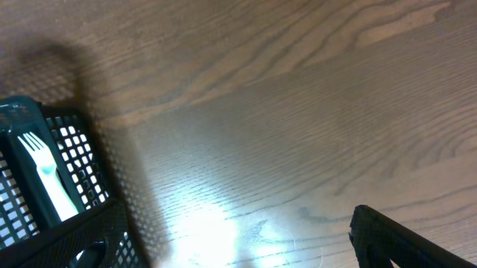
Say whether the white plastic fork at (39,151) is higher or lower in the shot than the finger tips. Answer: higher
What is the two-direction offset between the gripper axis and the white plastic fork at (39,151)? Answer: left by 24.2cm; down by 7.1cm
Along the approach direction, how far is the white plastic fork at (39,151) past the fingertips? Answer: 18.3cm
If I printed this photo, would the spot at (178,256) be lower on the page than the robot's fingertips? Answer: yes
